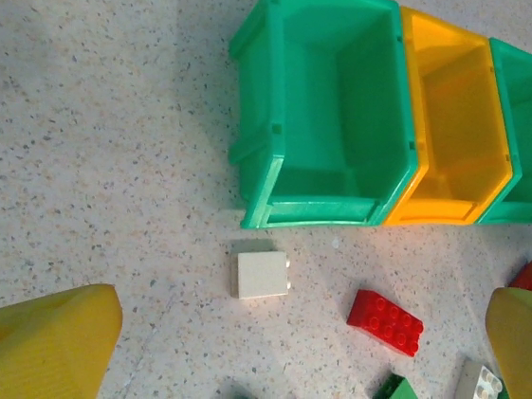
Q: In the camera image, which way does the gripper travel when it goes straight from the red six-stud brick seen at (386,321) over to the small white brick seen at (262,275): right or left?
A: left
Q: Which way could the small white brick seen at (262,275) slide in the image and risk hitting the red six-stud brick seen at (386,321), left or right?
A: right
